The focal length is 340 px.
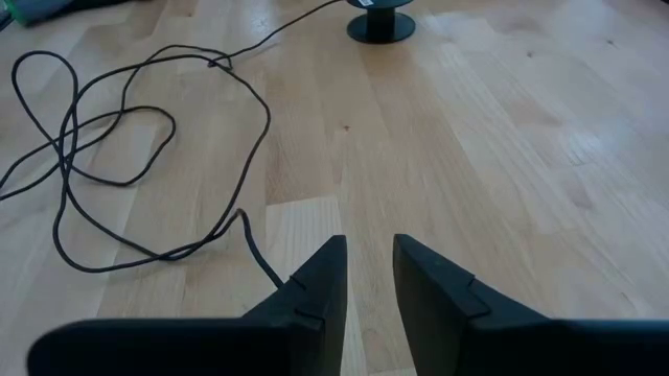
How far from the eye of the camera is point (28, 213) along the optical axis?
0.217 metres

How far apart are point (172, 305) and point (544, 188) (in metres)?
0.214

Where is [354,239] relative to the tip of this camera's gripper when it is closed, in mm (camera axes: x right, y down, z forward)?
(-1, 9, 77)

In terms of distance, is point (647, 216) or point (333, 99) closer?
point (647, 216)

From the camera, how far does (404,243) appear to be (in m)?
0.094

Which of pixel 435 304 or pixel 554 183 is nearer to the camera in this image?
pixel 435 304

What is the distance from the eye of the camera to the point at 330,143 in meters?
0.236

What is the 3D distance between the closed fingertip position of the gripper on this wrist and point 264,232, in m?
0.099

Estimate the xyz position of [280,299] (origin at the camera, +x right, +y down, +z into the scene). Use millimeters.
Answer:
(-11, 21, 64)

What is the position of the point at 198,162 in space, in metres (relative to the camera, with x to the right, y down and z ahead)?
(-0.097, -0.018, 0.235)

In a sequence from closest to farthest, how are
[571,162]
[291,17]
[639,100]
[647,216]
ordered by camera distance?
1. [647,216]
2. [571,162]
3. [639,100]
4. [291,17]

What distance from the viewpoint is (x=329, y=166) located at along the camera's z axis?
22.2 centimetres

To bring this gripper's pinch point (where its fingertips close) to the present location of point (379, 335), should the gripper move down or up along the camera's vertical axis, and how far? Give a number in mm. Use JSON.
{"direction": "down", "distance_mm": 48}

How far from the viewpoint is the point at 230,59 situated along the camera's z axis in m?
0.324

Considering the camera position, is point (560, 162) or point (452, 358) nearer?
point (452, 358)

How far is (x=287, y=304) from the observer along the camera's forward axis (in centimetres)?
6.2

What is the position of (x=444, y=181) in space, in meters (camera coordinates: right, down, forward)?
(0.065, -0.005, 0.207)

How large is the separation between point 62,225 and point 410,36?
1.038 ft

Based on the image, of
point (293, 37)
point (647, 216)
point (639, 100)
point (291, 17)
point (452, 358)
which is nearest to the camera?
point (452, 358)

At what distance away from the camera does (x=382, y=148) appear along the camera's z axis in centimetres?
22.9

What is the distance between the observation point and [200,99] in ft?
0.932

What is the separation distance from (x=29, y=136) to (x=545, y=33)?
451 millimetres

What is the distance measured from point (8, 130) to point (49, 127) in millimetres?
35

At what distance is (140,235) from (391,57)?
241mm

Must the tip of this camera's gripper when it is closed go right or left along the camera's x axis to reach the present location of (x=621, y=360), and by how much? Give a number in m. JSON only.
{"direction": "right", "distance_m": 0.019}

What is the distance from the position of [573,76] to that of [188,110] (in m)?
0.307

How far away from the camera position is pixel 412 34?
0.325 m
